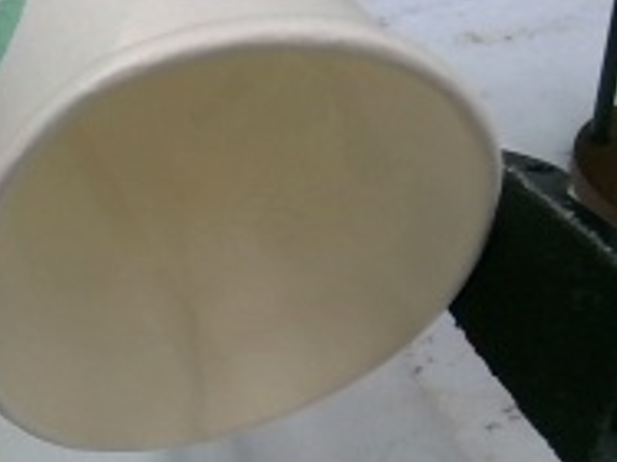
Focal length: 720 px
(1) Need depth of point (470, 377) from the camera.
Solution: Around 23.6 centimeters.
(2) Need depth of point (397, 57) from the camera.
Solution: Around 7.5 centimeters.
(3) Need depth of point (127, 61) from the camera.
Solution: Around 6.1 centimeters.
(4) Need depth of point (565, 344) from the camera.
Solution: Around 8.8 centimeters.
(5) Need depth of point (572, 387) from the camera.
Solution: Around 8.9 centimeters.
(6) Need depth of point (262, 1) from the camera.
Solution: Around 6.8 centimeters.
